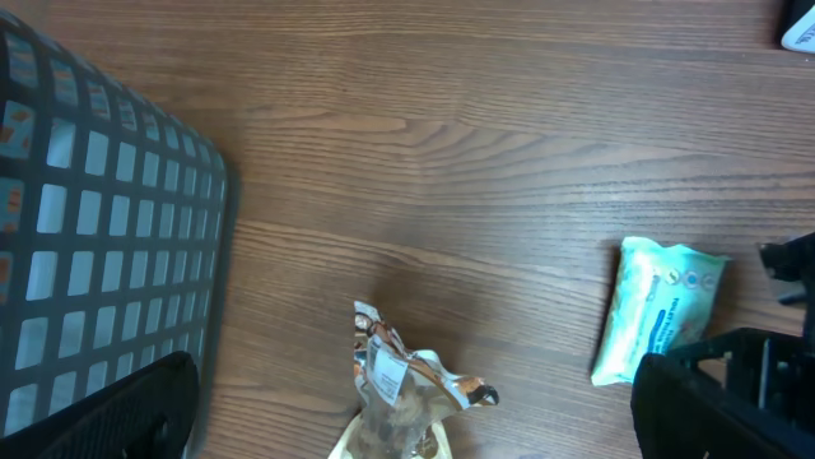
Operator: Please say whether the teal packet near (x=669, y=276) lies to the right of the robot's hand.
Robot: yes
Operator: how far forward along the gripper's axis is the teal packet near (x=669, y=276) relative to the finger tips
Robot: 206 millimetres
